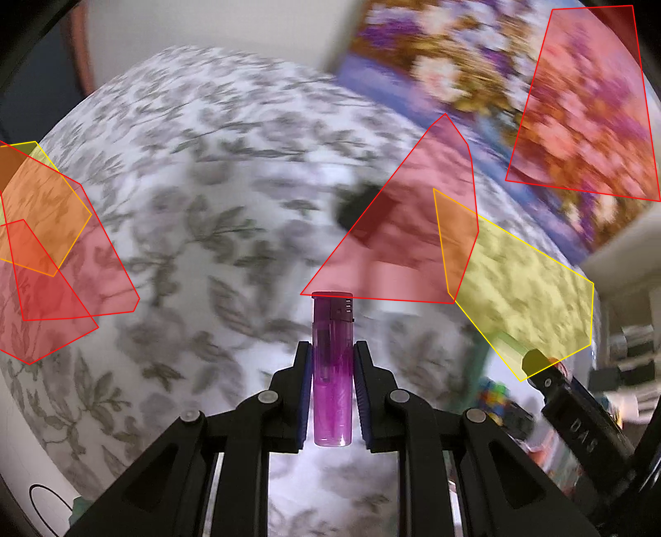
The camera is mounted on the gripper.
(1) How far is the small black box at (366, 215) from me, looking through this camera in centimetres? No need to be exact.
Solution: Somewhere near 21 centimetres.
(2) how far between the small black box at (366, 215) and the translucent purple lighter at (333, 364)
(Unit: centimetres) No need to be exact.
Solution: 14 centimetres
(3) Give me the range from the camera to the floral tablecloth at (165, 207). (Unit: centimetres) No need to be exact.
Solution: The floral tablecloth at (165, 207) sits about 20 centimetres away.
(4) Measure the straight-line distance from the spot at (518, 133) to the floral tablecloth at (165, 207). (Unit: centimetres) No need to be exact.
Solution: About 47 centimetres, straight-line.
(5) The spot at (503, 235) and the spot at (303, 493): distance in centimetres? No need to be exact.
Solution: That's roughly 39 centimetres.
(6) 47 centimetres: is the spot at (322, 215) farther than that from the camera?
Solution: no
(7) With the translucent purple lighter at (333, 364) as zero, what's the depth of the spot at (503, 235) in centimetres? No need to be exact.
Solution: The spot at (503, 235) is farther by 18 centimetres.
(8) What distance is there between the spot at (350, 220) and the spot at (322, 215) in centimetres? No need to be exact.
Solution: roughly 3 centimetres
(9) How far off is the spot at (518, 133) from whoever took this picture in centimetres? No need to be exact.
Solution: Depth: 25 centimetres.
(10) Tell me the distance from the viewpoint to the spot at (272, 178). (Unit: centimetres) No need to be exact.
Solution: Approximately 24 centimetres.
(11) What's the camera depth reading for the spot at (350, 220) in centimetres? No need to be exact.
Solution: It's roughly 22 centimetres from the lens.
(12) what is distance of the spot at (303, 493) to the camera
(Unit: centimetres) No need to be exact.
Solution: I'd say 15 centimetres.
